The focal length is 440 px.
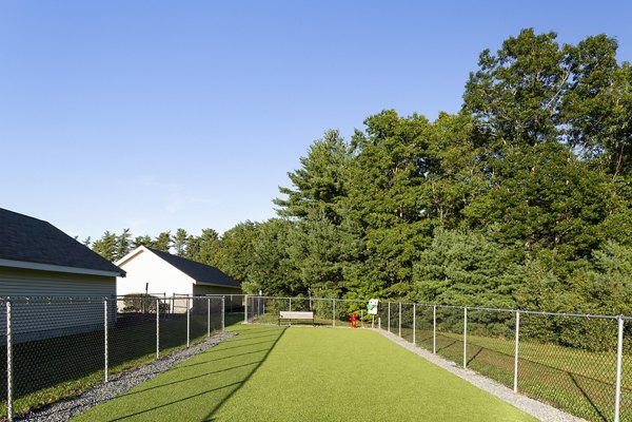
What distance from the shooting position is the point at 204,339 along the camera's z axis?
16.6 meters

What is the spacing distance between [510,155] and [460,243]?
8003 mm

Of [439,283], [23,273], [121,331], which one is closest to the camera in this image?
[23,273]

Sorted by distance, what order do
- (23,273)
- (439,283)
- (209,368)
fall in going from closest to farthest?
(209,368)
(23,273)
(439,283)

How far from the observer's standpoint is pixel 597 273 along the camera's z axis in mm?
22203

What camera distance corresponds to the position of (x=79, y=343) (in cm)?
1487

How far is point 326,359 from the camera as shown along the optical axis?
1252 cm

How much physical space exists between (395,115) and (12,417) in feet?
104

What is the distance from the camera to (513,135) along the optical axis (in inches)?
1233

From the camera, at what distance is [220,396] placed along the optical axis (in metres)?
7.73

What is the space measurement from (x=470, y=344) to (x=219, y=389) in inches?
431

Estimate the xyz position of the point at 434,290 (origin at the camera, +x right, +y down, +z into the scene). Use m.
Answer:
(7.15, 4.80, 26.47)

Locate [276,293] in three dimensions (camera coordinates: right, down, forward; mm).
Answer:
(-3100, 6489, 34438)

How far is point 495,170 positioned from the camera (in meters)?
30.8

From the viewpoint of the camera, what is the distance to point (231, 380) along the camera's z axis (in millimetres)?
9117

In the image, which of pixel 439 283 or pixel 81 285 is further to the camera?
pixel 439 283

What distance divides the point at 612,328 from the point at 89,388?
1522cm

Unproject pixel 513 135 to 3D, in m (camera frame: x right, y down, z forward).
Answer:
(14.09, -5.37, 31.31)

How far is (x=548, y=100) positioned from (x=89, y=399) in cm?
3180

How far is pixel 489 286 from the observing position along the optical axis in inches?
971

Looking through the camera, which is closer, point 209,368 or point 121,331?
point 209,368

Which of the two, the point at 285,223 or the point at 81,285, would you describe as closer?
the point at 81,285

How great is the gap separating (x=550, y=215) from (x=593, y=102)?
750cm
